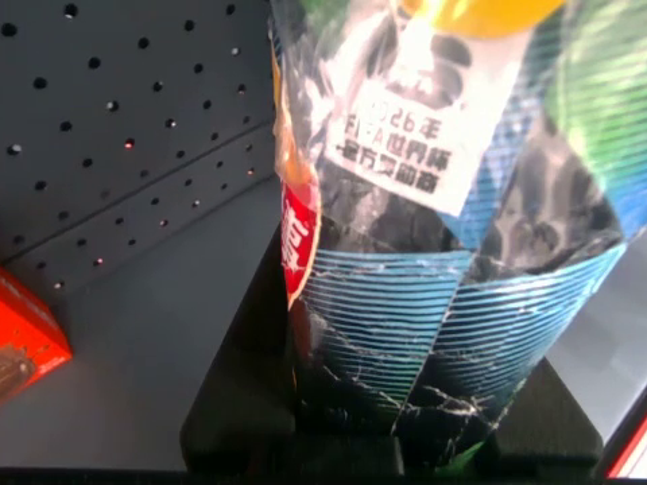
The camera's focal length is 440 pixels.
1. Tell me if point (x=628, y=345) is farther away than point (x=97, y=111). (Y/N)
Y
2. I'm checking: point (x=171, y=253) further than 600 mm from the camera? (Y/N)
N
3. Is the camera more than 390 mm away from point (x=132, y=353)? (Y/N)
N
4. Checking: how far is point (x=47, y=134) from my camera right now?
206 mm
